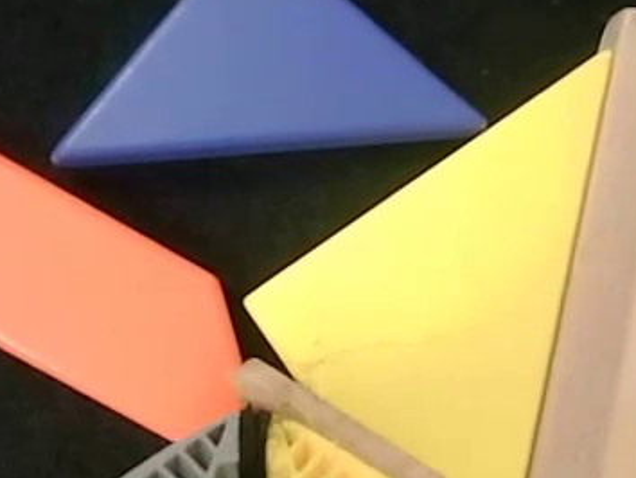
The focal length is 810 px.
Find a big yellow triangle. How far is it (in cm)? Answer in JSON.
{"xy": [417, 318], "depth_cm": 13.7}
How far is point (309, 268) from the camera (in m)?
0.136
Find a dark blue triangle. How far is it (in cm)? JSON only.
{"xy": [263, 63], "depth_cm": 12.8}
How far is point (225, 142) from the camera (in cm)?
12.8
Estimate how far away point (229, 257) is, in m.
0.137
